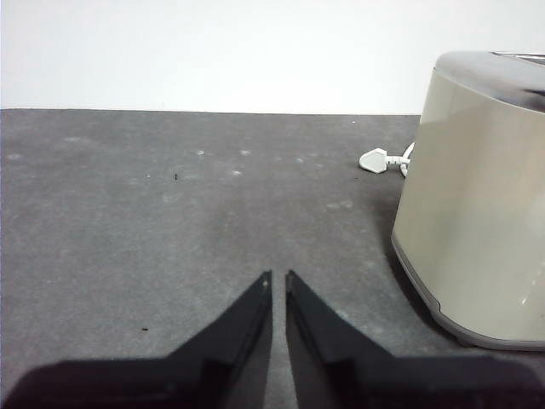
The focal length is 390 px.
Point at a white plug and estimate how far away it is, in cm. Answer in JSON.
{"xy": [375, 158], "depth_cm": 53.3}
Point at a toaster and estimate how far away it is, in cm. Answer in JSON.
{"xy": [477, 196], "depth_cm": 23.4}
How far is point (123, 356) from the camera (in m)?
0.253
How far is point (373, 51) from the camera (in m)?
0.724
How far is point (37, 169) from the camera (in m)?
0.480
